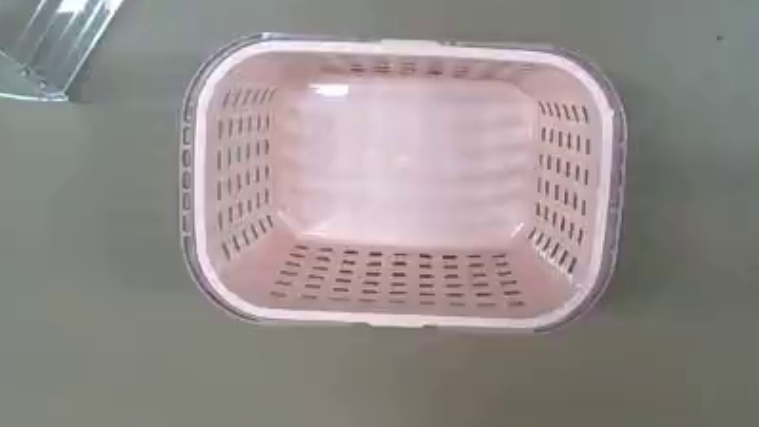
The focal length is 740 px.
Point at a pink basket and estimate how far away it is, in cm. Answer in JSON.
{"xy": [405, 151], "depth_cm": 66.9}
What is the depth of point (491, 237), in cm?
68.2
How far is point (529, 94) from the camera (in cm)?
65.0
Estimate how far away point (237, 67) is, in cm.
49.7
